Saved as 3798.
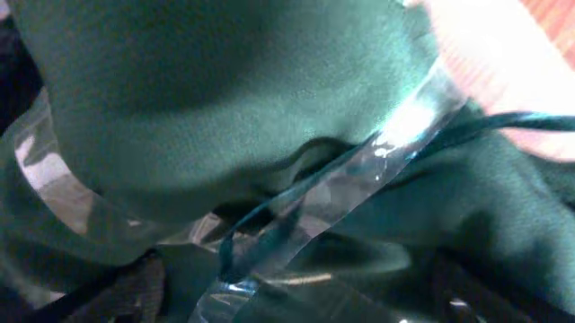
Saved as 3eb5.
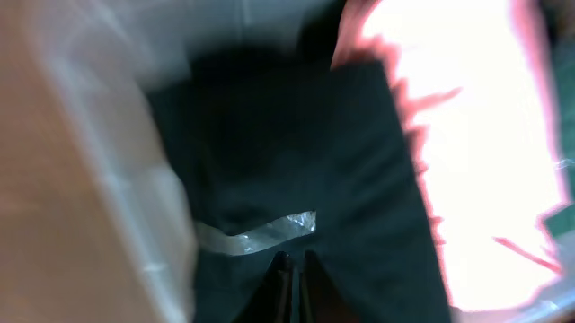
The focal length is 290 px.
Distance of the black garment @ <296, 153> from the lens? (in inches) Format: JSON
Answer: {"estimate_in": 7}
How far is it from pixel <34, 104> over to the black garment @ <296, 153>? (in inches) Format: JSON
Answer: {"estimate_in": 7}
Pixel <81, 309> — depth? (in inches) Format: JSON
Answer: {"estimate_in": 10}
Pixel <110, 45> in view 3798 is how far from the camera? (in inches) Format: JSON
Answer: {"estimate_in": 3}
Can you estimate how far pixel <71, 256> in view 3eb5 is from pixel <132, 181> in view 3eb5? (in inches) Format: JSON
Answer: {"estimate_in": 3}
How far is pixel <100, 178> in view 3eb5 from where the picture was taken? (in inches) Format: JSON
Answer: {"estimate_in": 9}
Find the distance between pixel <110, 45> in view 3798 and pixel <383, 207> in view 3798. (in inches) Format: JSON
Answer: {"estimate_in": 3}
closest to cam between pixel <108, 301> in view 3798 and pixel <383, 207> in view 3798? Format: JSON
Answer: {"estimate": "pixel <108, 301> in view 3798"}
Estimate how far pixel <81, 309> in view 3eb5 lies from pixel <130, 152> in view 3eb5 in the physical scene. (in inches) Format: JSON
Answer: {"estimate_in": 6}
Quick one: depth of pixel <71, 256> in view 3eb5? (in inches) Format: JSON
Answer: {"estimate_in": 9}
